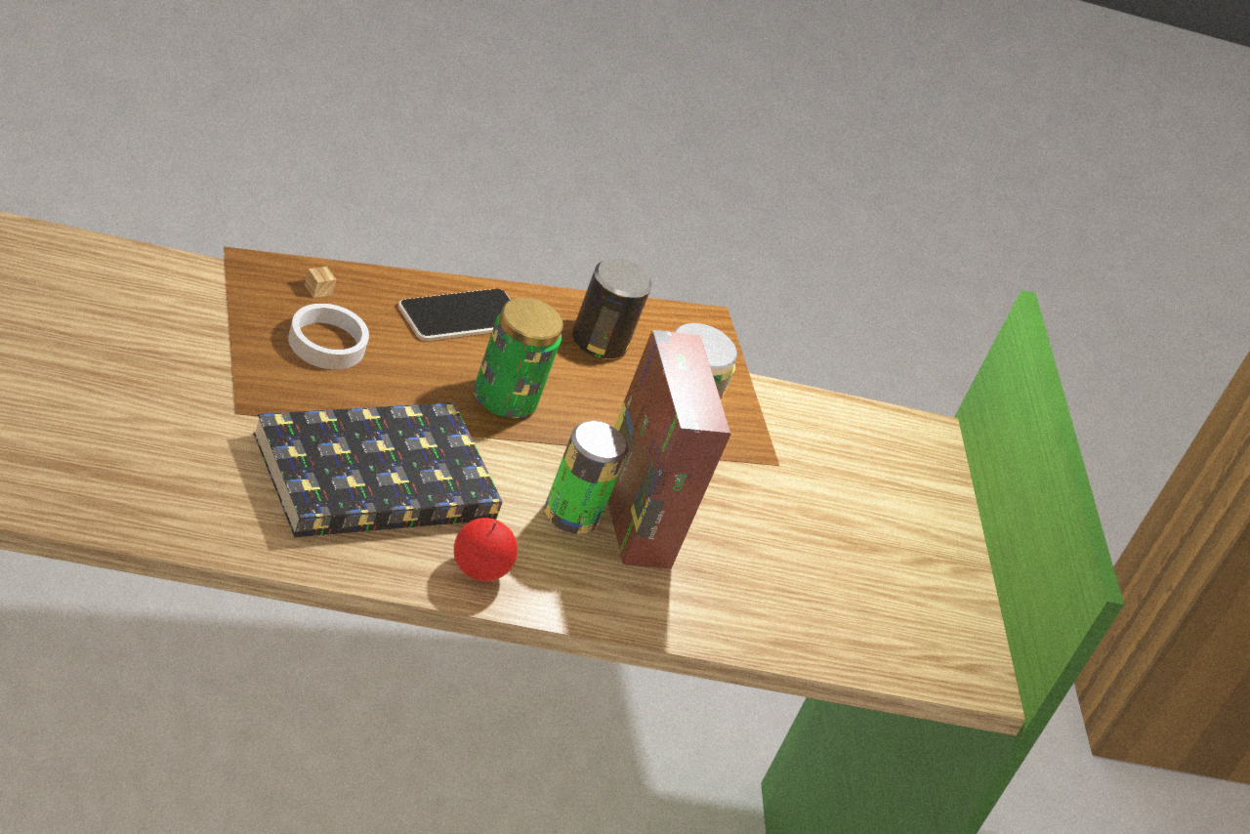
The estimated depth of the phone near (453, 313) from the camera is 2.65m.
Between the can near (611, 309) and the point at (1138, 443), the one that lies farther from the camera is the point at (1138, 443).
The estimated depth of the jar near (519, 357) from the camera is 2.48m.
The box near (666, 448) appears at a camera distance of 2.32m.
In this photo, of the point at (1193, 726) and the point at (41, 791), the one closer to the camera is the point at (41, 791).
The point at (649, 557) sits 2.42m from the camera.
